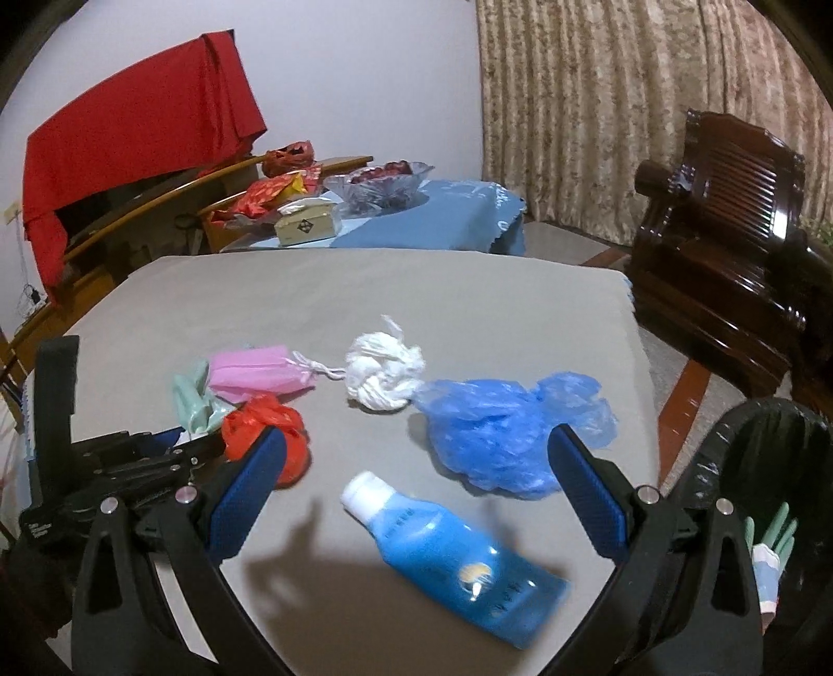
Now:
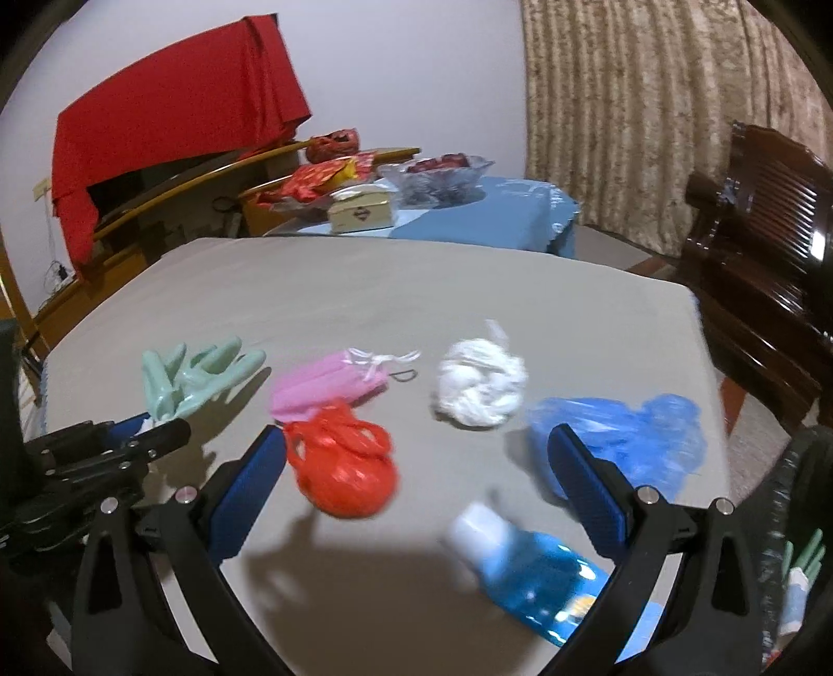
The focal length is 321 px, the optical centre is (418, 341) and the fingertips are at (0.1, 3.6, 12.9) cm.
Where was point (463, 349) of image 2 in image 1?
[363, 341]
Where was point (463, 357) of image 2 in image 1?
[362, 349]
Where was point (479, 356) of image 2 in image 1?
[375, 347]
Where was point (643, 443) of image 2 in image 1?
[526, 418]
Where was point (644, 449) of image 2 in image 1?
[527, 423]
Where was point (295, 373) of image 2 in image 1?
[229, 370]
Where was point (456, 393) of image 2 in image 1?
[360, 381]
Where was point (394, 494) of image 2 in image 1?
[305, 468]
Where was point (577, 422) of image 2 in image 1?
[460, 400]
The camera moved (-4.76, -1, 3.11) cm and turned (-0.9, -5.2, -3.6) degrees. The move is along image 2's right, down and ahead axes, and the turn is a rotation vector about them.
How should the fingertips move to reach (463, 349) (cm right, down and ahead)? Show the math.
Match in image 1: (363, 341)
Lens distortion: small
Without the rotation = (363, 341) rotated by (0.9, 5.2, 3.6) degrees = (393, 333)
Parallax in x = 393 − 463 = -70 px
Pixels from centre = 393 − 418 = -25 px
Depth = (focal length × move right − pixels from centre × move ahead) ÷ parallax = (321 × (-4.76) − (-25) × 3.11) ÷ (-70) = (-1527.96 − (-77.75)) ÷ (-70) = -1450.21 ÷ (-70) = 20.7 cm
Right of the camera = (x − centre x) × depth ÷ focal length = (463 − 418) × 20.7 ÷ 321 = 2.9 cm
Down from the camera = (y − centre y) × depth ÷ focal length = (349 − 341) × 20.7 ÷ 321 = 0.5 cm
Offset = (right, down, depth) − fingertips = (2.9, 0.5, 20.7) − (0.1, 3.6, 12.9) = (2.8, -3.1, 7.8) cm
Between the fingers? no
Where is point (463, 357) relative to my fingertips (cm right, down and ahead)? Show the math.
Match in image 1: (362, 349)
Lens distortion: small
Without the rotation = (362, 349) rotated by (0.9, 5.2, 3.6) degrees = (391, 341)
Parallax in x = 391 − 463 = -72 px
Pixels from centre = 391 − 418 = -27 px
Depth = (focal length × move right − pixels from centre × move ahead) ÷ parallax = (321 × (-4.76) − (-27) × 3.11) ÷ (-72) = (-1527.96 − (-83.97)) ÷ (-72) = -1443.99 ÷ (-72) = 20.1 cm
Right of the camera = (x − centre x) × depth ÷ focal length = (463 − 418) × 20.1 ÷ 321 = 2.8 cm
Down from the camera = (y − centre y) × depth ÷ focal length = (357 − 341) × 20.1 ÷ 321 = 1.0 cm
Offset = (right, down, depth) − fingertips = (2.8, 1.0, 20.1) − (0.1, 3.6, 12.9) = (2.7, -2.6, 7.2) cm
Between the fingers? no
